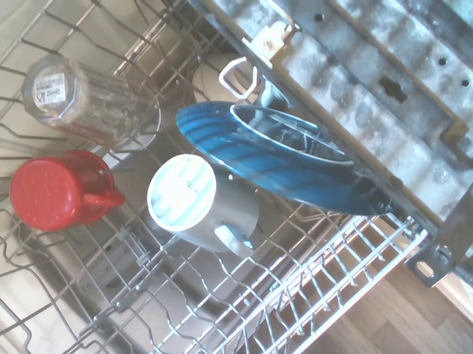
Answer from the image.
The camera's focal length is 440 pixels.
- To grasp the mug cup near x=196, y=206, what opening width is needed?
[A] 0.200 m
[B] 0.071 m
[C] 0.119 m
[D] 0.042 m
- B
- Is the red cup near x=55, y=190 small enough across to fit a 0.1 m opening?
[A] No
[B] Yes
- B
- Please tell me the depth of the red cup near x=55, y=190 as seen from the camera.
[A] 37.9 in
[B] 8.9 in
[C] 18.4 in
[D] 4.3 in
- C
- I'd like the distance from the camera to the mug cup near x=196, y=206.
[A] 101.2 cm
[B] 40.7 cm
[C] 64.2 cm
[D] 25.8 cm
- B
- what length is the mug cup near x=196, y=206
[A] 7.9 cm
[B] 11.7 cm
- B
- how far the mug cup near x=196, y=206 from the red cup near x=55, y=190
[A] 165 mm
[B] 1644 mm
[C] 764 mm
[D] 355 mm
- A
